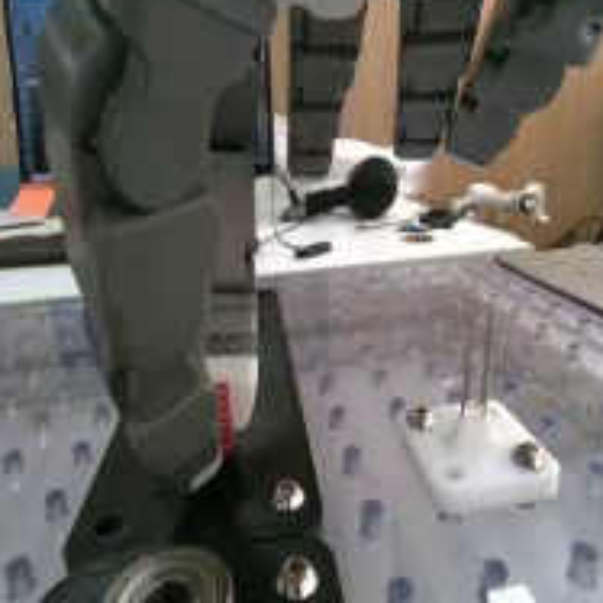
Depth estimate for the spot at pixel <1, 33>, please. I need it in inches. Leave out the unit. 96.4
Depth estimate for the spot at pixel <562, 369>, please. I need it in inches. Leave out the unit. 8.0
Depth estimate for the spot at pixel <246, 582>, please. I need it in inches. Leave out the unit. 4.1
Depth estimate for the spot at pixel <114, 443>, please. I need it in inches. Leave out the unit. 6.1
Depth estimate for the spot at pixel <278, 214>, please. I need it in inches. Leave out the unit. 44.2
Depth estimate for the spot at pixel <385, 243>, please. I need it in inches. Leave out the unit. 29.8
